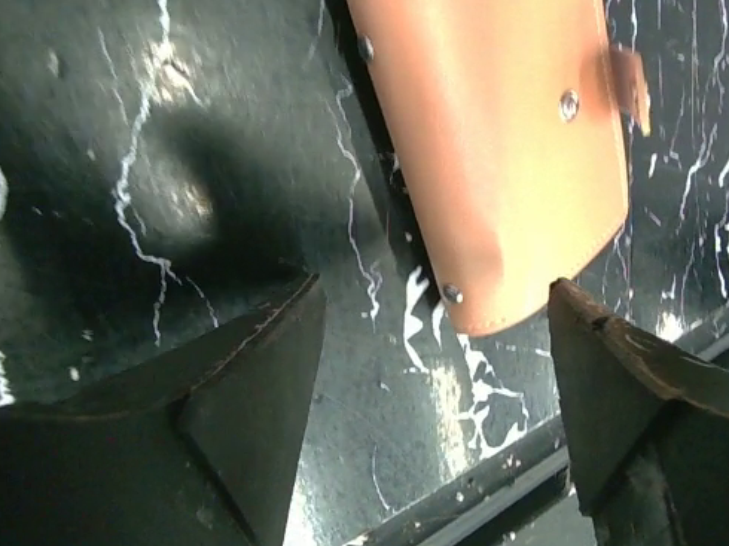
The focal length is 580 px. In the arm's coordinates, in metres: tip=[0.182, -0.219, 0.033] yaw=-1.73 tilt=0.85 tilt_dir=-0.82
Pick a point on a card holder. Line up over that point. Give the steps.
Card holder: pixel (503, 85)
Spot straight below the gripper: (385, 263)
Error right in the image: about 0.021 m
Error up in the image: about 0.051 m
Image right, in the arm's axes = (cos(yaw), sin(yaw)) = (cos(-1.73), sin(-1.73)) = (-0.159, -0.987)
Image up, in the arm's axes = (-sin(yaw), cos(yaw)) = (0.987, -0.159)
Move = error right * image right + error up * image up = 0.021 * (-0.159, -0.987) + 0.051 * (0.987, -0.159) = (0.047, -0.029) m
Goal = tip + move = (0.182, -0.219) + (0.047, -0.029) = (0.229, -0.248) m
Length of the move = sqrt(0.047^2 + (-0.029)^2) = 0.055 m
Already lined up (within 0.02 m)? 0.055 >= 0.02, so no
